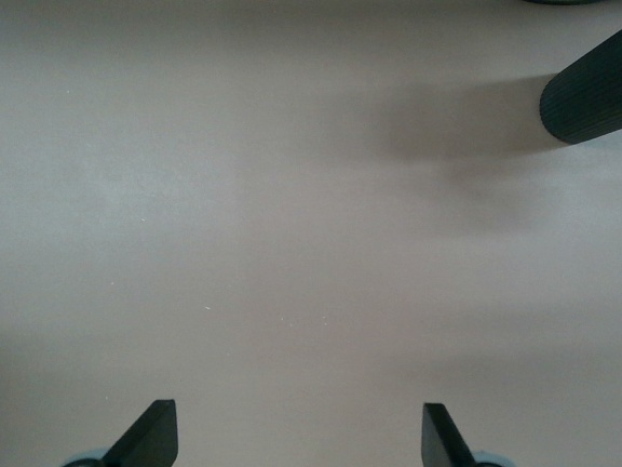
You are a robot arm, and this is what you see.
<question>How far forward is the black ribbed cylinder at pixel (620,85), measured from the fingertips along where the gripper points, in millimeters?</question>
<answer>263 millimeters forward.</answer>
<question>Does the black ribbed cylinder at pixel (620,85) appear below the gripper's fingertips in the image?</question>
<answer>No.</answer>
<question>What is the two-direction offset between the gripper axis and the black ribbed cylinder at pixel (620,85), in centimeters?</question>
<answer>The gripper should go 29.6 centimeters to the right and 20.2 centimeters up.</answer>
